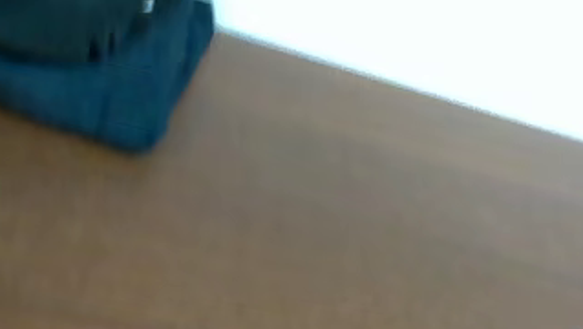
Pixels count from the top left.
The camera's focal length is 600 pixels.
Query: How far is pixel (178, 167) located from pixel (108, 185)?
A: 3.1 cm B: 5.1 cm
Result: B
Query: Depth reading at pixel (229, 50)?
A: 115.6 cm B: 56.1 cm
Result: B
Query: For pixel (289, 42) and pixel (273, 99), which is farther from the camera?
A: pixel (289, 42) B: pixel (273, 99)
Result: A
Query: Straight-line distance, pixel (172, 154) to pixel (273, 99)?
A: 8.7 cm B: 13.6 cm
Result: B
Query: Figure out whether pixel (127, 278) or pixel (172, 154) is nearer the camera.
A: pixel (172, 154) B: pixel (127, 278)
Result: B
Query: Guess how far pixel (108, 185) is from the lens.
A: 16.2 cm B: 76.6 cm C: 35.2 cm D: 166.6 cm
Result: C
